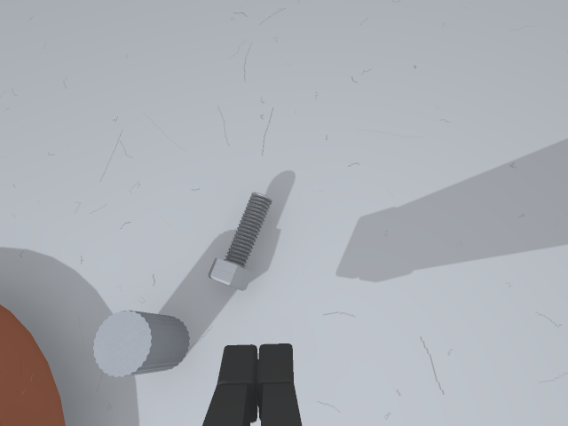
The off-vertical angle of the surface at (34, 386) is 71°.
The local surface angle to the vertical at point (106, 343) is 90°.
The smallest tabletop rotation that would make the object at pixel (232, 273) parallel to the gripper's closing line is 67°.
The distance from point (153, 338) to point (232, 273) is 1.4 inches.
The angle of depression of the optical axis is 69°.
